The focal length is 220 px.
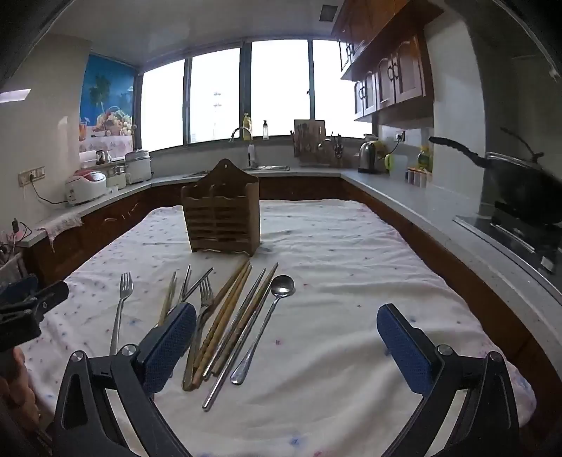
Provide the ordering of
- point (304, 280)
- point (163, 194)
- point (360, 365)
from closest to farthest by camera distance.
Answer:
point (360, 365) → point (304, 280) → point (163, 194)

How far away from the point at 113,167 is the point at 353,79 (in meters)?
2.173

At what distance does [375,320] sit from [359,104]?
210.8 cm

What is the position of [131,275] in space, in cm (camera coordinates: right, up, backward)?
(-29.1, -6.7, -32.8)

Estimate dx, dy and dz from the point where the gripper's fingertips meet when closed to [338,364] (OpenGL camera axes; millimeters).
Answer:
(53, -90, -62)

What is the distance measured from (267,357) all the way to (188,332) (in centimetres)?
14.4

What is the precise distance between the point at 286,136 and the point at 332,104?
63.5cm

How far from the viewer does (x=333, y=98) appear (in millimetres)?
1832

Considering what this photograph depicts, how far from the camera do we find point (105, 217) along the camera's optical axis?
903 mm

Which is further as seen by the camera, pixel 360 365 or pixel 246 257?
pixel 246 257

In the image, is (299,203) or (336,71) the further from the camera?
(336,71)

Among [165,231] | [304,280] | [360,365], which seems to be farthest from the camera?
[165,231]

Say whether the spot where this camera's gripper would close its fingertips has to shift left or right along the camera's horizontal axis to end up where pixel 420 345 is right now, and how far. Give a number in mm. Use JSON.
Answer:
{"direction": "right", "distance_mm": 50}

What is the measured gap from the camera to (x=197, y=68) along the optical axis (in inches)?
63.34

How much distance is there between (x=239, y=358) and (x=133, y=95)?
2701 mm

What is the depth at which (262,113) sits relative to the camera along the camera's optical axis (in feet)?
6.118

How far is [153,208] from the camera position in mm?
1399

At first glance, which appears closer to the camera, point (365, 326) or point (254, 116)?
point (365, 326)

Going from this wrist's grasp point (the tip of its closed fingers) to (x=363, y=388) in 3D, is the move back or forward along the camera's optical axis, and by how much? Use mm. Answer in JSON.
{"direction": "forward", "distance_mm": 29}

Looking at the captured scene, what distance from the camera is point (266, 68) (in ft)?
5.486

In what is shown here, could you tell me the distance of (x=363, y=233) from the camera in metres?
0.517

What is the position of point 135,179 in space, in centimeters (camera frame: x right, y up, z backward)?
(-128.5, 51.7, -146.6)

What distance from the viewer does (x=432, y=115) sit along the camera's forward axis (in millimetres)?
917

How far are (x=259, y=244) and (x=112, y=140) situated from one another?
2114mm

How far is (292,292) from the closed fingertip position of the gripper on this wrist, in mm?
189

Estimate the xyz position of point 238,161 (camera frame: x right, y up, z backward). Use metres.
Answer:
(-0.444, 0.737, -1.906)

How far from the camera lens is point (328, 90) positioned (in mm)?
1797
